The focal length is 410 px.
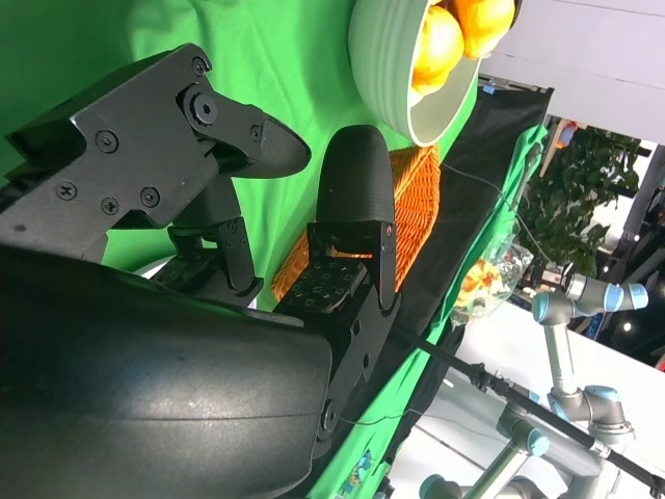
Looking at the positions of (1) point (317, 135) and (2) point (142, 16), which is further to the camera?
(1) point (317, 135)

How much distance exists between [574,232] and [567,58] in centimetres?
198.8

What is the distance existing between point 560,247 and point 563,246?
0.090 ft

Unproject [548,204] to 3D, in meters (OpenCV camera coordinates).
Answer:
(1.951, -0.406, 3.710)

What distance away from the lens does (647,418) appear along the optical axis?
149.6 centimetres

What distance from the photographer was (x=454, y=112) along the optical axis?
44.8 cm

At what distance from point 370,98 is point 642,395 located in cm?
179.1

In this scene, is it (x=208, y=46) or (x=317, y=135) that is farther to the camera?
(x=317, y=135)

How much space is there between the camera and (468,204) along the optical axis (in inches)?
40.01

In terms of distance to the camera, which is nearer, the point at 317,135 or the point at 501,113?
the point at 317,135

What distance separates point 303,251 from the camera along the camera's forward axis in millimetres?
445

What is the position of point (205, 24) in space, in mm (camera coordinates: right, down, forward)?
(-82, -139, 249)

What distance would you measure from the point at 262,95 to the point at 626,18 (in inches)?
87.26

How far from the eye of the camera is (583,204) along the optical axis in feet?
12.019

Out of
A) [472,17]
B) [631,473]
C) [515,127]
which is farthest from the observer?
[515,127]

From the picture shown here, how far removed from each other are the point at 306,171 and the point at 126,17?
0.217m

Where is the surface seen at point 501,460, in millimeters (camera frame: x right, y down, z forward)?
(509, 655, 1238)

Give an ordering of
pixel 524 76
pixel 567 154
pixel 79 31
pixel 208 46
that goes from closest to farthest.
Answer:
pixel 79 31 → pixel 208 46 → pixel 524 76 → pixel 567 154

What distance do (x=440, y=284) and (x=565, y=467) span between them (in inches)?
37.05

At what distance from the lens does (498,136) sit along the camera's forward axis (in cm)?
108.0

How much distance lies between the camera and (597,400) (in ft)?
4.572

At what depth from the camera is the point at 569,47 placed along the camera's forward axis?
6.746 feet

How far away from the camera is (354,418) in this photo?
33.58 inches
